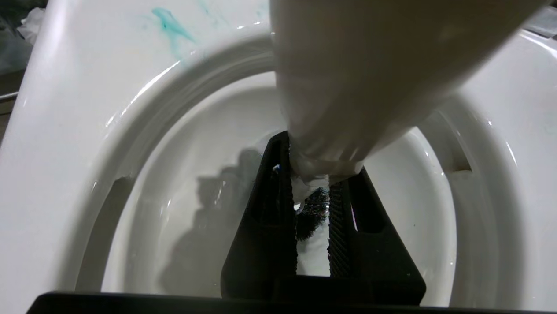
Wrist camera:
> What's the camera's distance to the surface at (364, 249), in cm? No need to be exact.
8 cm
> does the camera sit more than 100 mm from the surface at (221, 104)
Yes
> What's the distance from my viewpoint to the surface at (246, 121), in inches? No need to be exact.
11 in
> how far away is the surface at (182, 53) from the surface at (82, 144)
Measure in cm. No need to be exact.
8 cm
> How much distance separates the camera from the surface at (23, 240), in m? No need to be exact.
0.15 m
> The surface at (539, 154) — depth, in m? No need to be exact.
0.20 m
